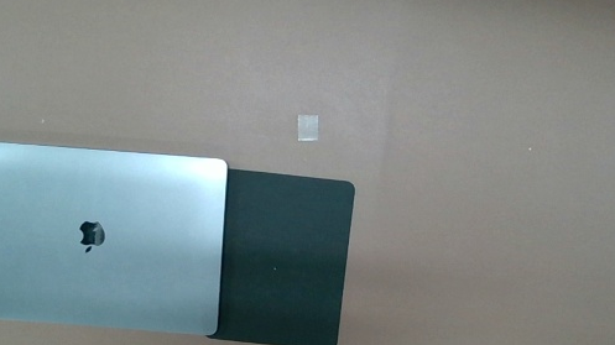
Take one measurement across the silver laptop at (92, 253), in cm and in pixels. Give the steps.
Actual size ≈ 20.6 cm
Edges: (87, 324), (100, 152)
Apparent size = √((100 - 87)² + (324 - 152)²) = 172 px
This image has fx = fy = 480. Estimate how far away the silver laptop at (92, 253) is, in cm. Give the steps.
Distance from the camera = focal length × actual size / apparent size = 480 × 20.6 / 172 = 57.5 cm
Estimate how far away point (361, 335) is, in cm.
58.0
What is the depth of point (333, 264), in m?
0.574
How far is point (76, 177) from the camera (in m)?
0.556
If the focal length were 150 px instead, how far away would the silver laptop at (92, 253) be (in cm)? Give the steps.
Distance from the camera = focal length × actual size / apparent size = 150 × 20.6 / 172 = 18.0 cm
